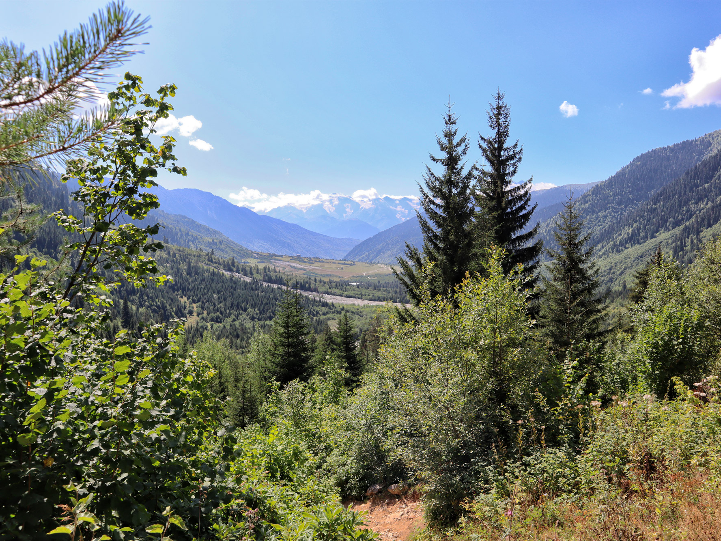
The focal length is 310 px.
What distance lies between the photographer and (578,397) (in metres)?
9.56

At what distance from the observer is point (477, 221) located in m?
17.2

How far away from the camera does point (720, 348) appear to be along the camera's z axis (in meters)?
12.1

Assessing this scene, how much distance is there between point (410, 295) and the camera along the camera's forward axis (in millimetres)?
17516

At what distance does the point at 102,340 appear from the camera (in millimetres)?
3688

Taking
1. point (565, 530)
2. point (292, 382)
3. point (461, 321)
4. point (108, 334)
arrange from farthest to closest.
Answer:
point (292, 382), point (461, 321), point (565, 530), point (108, 334)

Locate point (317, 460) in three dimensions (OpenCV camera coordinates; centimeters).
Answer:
(-132, 579, 950)

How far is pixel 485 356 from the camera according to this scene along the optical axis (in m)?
9.90

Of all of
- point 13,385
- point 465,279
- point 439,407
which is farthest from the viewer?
point 465,279

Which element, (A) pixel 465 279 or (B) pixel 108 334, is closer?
(B) pixel 108 334

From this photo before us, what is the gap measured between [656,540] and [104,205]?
8512 mm

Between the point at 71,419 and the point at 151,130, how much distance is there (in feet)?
9.71

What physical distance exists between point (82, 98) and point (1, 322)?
1.66m

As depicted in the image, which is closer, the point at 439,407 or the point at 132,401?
the point at 132,401

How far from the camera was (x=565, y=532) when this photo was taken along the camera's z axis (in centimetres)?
536

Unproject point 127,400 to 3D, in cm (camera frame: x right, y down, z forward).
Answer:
(-192, 107, 252)

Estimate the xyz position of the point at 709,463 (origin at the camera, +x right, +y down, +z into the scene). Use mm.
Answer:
(6015, 3336, 5590)

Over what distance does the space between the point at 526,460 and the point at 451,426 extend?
5.79 feet

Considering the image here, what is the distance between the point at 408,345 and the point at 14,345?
10.0 metres

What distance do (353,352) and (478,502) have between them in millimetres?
32254

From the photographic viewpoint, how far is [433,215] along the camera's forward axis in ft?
56.7

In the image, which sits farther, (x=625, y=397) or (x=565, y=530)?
(x=625, y=397)

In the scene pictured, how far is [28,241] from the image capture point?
18.4 feet
